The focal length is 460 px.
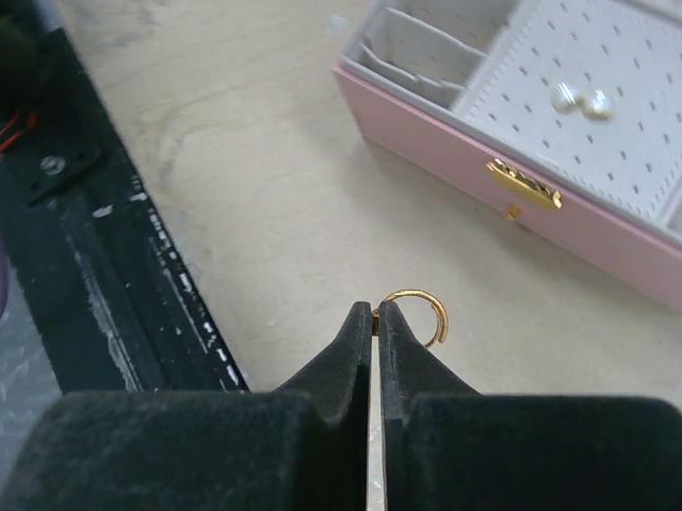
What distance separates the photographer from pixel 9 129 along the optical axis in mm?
367

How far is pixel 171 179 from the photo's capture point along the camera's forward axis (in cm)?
34.3

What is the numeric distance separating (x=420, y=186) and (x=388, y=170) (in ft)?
0.079

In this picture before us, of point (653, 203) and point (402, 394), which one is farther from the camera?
point (653, 203)

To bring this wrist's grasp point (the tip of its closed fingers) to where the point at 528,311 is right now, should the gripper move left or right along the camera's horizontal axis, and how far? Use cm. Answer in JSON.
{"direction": "right", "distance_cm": 10.0}

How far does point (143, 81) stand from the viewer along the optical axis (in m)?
0.366

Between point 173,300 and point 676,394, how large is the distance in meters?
0.313

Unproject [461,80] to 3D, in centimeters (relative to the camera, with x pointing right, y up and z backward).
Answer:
(6.4, 9.3, -24.2)

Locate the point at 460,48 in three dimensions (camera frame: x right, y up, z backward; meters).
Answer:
(0.060, 0.104, -0.228)

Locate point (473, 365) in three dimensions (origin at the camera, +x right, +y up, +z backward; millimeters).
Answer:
(79, -66, -269)

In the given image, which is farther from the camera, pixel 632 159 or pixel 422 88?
pixel 422 88

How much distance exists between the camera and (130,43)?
37.6 cm

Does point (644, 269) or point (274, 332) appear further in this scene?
point (274, 332)

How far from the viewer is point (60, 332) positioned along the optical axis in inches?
13.02

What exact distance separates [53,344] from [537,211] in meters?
0.325

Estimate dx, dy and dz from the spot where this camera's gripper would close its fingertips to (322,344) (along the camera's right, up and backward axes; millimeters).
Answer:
(-23, -39, -145)

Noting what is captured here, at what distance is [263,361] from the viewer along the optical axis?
0.301 m

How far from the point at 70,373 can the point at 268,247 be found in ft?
0.515

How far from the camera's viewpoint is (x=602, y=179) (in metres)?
0.200

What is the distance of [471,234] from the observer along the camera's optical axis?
284 millimetres

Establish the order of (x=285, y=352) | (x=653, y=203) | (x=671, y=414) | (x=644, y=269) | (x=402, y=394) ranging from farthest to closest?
(x=285, y=352) → (x=644, y=269) → (x=653, y=203) → (x=402, y=394) → (x=671, y=414)

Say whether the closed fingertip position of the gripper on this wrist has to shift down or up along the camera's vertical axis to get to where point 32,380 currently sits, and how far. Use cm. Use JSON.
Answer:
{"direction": "down", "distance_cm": 6.8}

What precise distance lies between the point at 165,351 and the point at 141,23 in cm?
25.7

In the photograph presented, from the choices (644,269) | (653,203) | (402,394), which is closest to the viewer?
(402,394)

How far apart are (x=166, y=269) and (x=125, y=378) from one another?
75mm

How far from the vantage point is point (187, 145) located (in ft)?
1.135

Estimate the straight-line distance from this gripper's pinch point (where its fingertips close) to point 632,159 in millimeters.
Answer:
145
